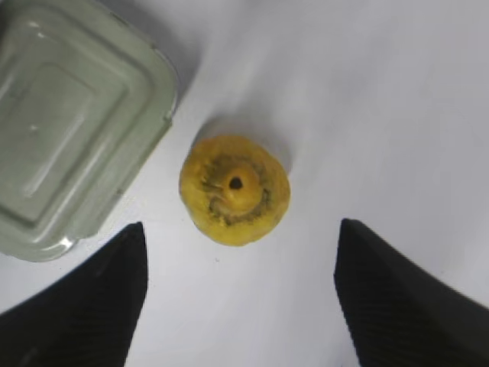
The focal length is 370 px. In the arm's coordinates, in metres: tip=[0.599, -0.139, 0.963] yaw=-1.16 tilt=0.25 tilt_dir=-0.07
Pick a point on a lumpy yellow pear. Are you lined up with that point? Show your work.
Lumpy yellow pear: pixel (234, 190)
Where the gripper would land: (223, 191)
Gap right in the picture ≈ 0.006 m
Gap up in the picture ≈ 0.001 m
Picture right, in the arm's axes = (cos(yaw), sin(yaw)) = (cos(-1.16), sin(-1.16)) = (0.399, -0.917)
Picture up, in the arm's axes = (-sin(yaw), cos(yaw)) = (0.917, 0.399)
Move = gap right · picture right + gap up · picture up = 0.006 · (0.399, -0.917) + 0.001 · (0.917, 0.399) = (0.003, -0.005) m
Goal = tip + move = (0.599, -0.139) + (0.003, -0.005) = (0.602, -0.144) m
Distance to move = √(0.003² + (-0.005)²) = 0.006 m
Lined up (within 0.02 m)? 0.006 < 0.02, so yes
